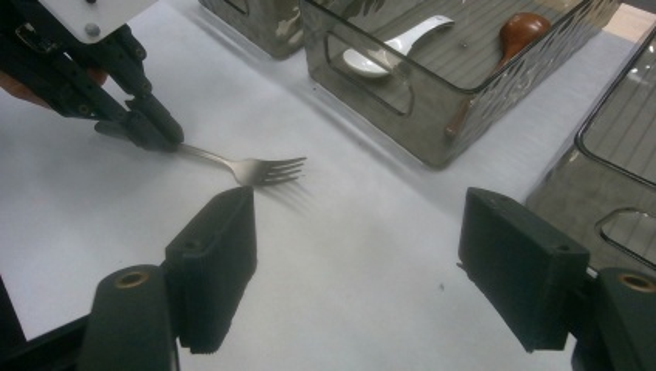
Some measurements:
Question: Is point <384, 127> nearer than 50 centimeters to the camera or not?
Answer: yes

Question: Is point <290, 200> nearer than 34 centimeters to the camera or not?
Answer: yes

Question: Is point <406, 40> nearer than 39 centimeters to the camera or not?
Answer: yes

